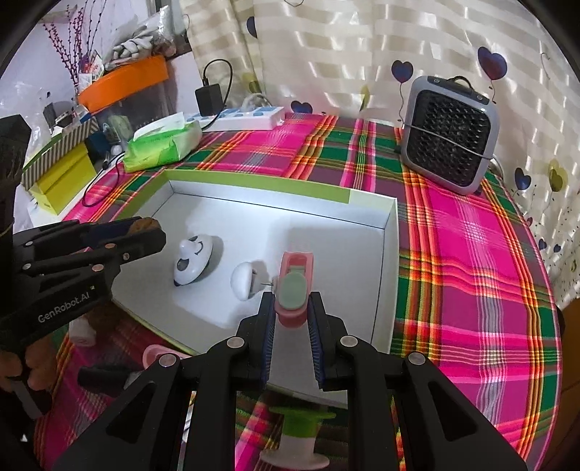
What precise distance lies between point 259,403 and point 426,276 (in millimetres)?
149

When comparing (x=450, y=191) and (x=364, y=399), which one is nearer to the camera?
(x=364, y=399)

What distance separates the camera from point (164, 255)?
0.591ft

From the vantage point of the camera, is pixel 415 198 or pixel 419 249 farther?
pixel 415 198

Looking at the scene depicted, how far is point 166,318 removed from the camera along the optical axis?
0.463 feet

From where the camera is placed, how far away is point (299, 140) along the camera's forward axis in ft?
1.036

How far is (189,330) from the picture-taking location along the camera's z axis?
0.444ft

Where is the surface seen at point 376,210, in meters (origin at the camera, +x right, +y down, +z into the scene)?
(0.071, -0.027, 0.170)

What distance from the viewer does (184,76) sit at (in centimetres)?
41.6

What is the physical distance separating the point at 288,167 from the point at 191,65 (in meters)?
0.454

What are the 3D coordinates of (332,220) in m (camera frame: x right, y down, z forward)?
(0.039, -0.020, 0.192)

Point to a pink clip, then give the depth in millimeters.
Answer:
(294,286), 116 millimeters

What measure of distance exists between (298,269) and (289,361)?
2.24 inches

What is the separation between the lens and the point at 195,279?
16.1 centimetres

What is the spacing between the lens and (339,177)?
0.242 m

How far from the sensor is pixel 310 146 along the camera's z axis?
30.0 cm

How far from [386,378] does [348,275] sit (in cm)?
9.7

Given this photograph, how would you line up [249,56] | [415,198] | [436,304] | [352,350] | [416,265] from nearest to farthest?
1. [352,350]
2. [436,304]
3. [416,265]
4. [415,198]
5. [249,56]
